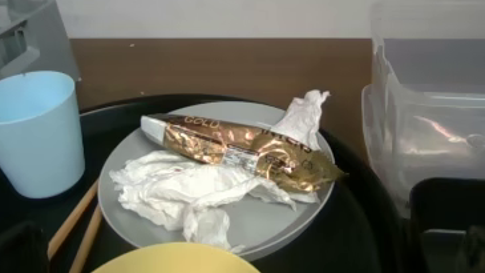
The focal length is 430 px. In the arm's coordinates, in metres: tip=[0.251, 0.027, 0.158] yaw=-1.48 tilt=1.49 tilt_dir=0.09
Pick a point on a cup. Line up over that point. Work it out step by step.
Cup: at (43, 135)
Going straight down, the gripper lands: below the picture
Offset right in the picture ≈ -0.158 m
Offset up in the picture ≈ 0.193 m
Picture right, in the arm's axes = (cos(yaw), sin(yaw)) = (cos(-1.48), sin(-1.48)) = (0.091, -0.996)
Picture up, in the arm's axes = (-sin(yaw), cos(yaw)) = (0.996, 0.091)
Move = offset right × picture right + offset up × picture up = -0.158 × (0.091, -0.996) + 0.193 × (0.996, 0.091) = (0.178, 0.175) m
Target = tip + move = (0.251, 0.027) + (0.178, 0.175) = (0.429, 0.202) m
Length of the move = √(0.178² + 0.175²) = 0.250 m
Already lined up (within 0.02 m)? 0.250 ≥ 0.02, so no
